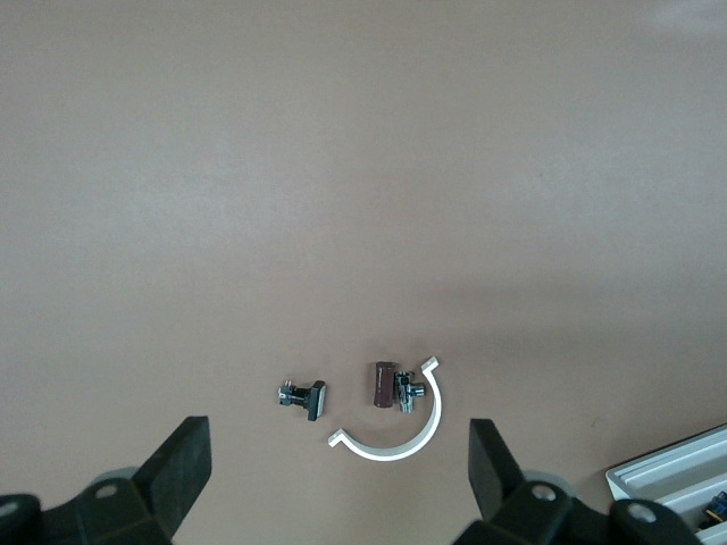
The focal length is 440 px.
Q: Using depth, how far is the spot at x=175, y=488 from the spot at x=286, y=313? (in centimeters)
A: Roughly 51.4 cm in a straight line.
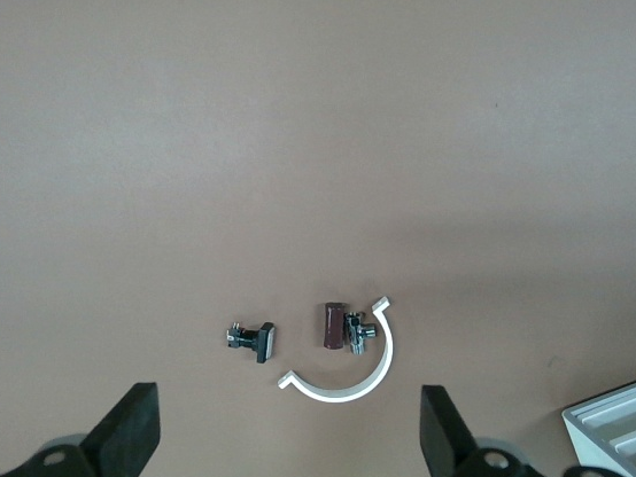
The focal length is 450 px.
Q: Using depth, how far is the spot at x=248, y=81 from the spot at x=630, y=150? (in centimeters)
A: Roughly 53.4 cm in a straight line.
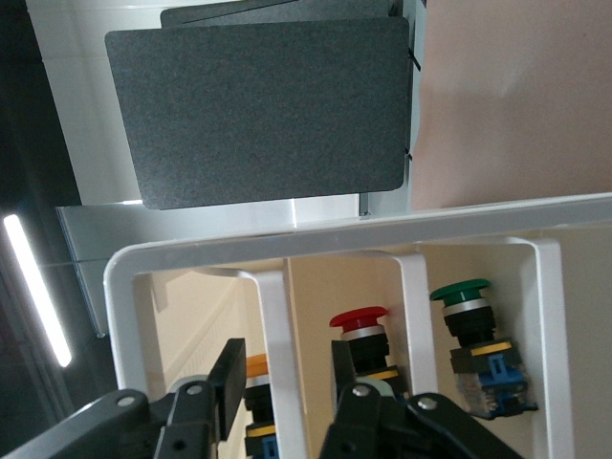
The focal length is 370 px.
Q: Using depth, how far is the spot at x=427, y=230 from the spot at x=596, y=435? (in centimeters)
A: Roughly 18.5 cm in a straight line.
